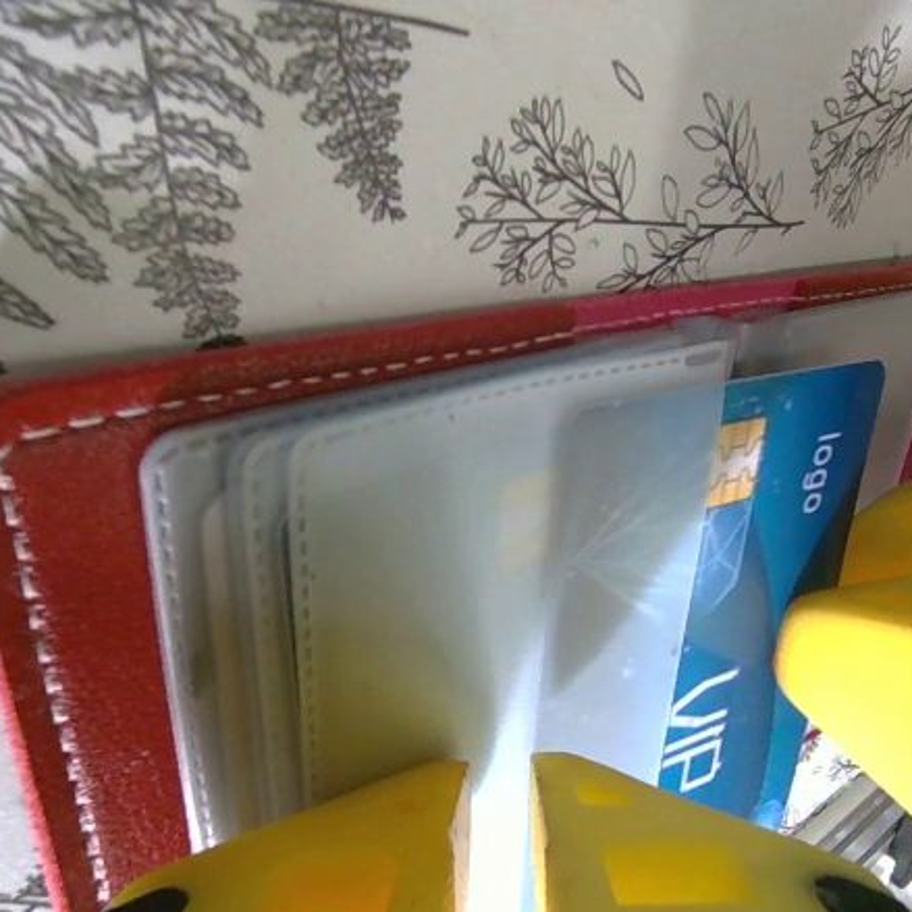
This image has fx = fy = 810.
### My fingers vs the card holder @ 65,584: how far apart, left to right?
left: 3.3 cm

